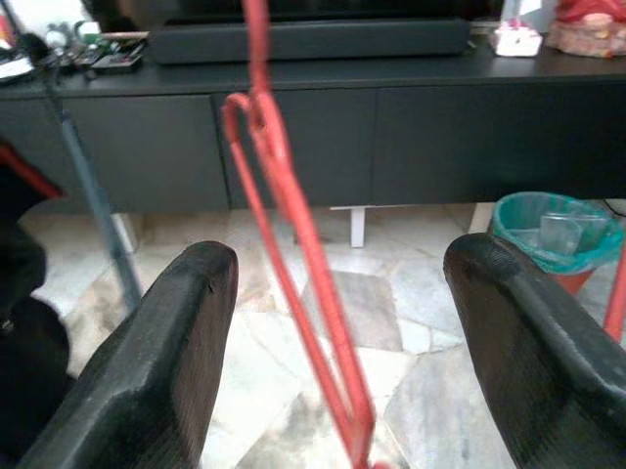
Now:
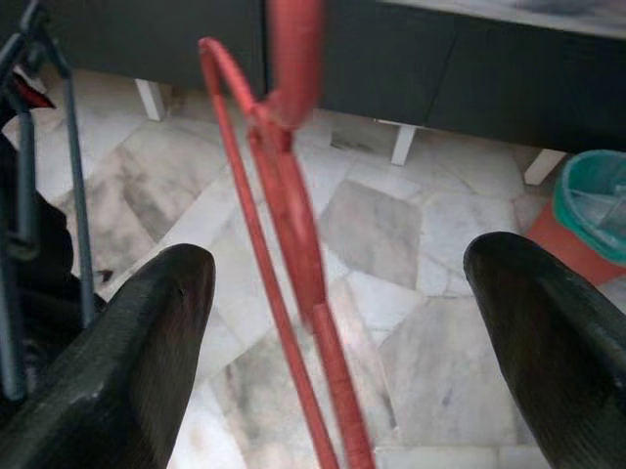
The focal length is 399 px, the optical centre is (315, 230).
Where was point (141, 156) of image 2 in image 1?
[118, 285]
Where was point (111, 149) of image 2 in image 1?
[87, 284]
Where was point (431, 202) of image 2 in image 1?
[396, 272]
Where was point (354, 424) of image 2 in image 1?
moved
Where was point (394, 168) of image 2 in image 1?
[355, 251]
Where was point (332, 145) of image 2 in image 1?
[295, 243]
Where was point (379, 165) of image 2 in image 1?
[341, 251]
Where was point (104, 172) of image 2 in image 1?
[82, 306]
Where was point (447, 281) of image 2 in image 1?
[430, 337]
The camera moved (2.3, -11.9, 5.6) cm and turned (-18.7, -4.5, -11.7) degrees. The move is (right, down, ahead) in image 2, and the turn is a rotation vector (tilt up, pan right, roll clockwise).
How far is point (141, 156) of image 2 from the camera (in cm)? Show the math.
Match in image 1: (118, 285)
Lens distortion: small
With the camera's turn undone = (118, 285) rotated by (18.7, 4.5, 11.7) degrees = (158, 117)
Parallax in y = 117 - 156 = -39 px
Pixels from centre = 117 - 230 = -113 px
Depth = (focal length * move down - pixels from centre * move ahead) / parallax = (399 * (-11.9) - (-113) * 5.6) / (-39) = (-4748.1 - (-632.8)) / (-39) = -4115.3 / (-39) = 105.5 cm
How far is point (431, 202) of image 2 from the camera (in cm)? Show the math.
Match in image 1: (396, 272)
Lens distortion: small
With the camera's turn undone = (396, 272) rotated by (18.7, 4.5, 11.7) degrees = (433, 160)
Parallax in y = 160 - 202 = -42 px
Pixels from centre = 160 - 230 = -70 px
Depth = (focal length * move down - pixels from centre * move ahead) / parallax = (399 * (-11.9) - (-70) * 5.6) / (-42) = (-4748.1 - (-392)) / (-42) = -4356.1 / (-42) = 103.7 cm
